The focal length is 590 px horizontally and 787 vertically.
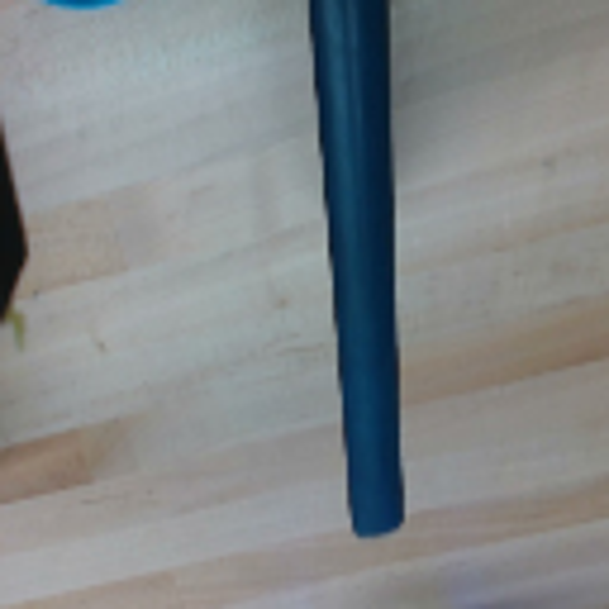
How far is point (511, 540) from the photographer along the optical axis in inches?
16.50

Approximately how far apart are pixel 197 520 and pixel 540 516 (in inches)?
9.30

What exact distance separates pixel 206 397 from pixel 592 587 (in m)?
0.307

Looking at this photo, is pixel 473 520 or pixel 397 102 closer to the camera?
pixel 397 102

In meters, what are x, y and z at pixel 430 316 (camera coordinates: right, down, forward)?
(0.074, 0.006, 0.347)

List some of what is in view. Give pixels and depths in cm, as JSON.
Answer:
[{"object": "narrow dark strip", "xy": [354, 264], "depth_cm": 16.3}]

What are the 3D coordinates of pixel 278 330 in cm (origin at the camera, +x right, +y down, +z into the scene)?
(-1.6, 1.2, 34.5)

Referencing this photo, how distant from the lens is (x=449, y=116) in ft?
0.991

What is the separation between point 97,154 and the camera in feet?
0.993

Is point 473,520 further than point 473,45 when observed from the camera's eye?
Yes

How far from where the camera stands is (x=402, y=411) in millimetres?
374

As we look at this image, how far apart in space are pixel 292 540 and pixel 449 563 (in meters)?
0.116

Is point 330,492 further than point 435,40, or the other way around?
point 330,492

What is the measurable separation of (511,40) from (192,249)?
18.2cm

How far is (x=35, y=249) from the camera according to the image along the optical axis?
1.059 ft

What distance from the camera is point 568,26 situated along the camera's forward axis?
288 millimetres

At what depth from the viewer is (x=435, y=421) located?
14.87 inches

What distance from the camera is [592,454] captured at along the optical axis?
0.391 m
